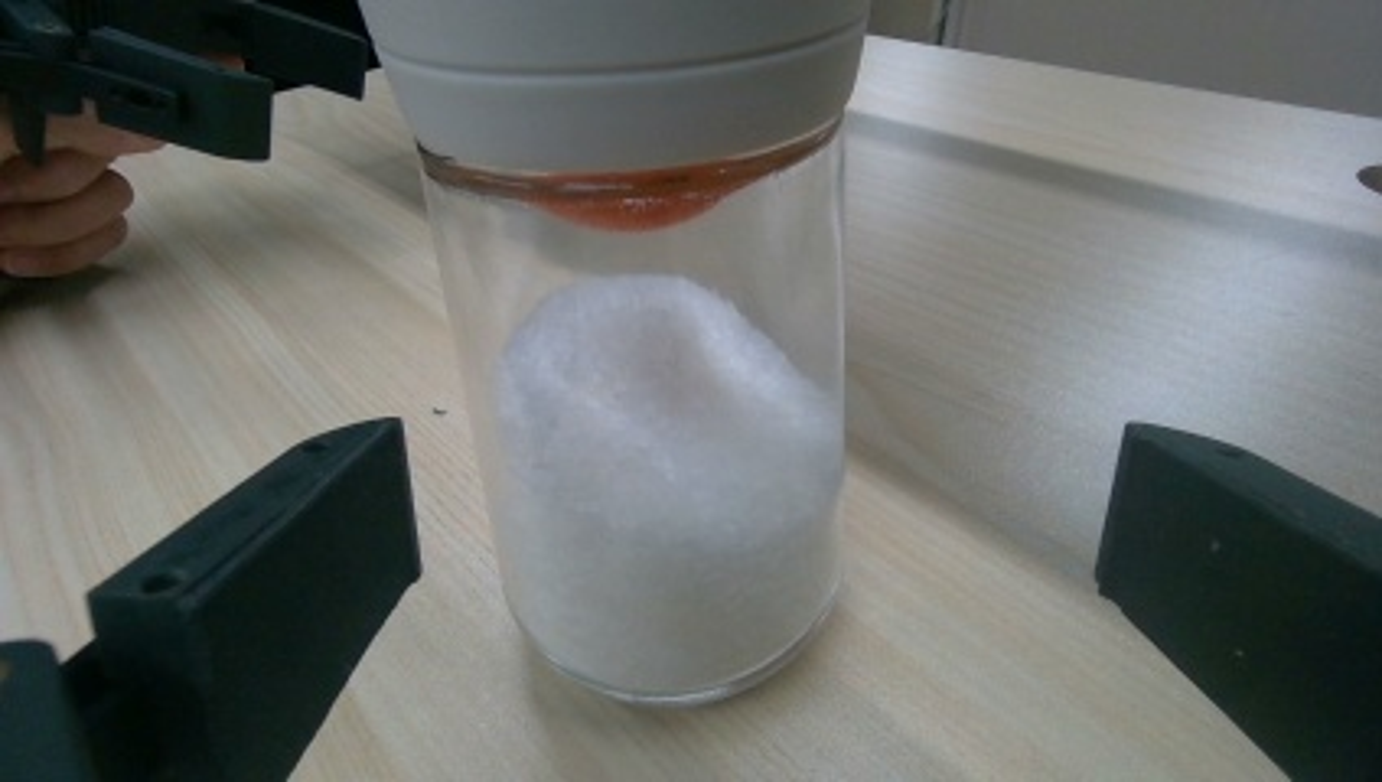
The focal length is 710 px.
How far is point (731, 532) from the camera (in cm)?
10.0
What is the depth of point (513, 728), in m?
0.126
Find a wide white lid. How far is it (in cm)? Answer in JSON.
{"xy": [545, 86], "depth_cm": 5.9}
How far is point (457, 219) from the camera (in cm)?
7.7
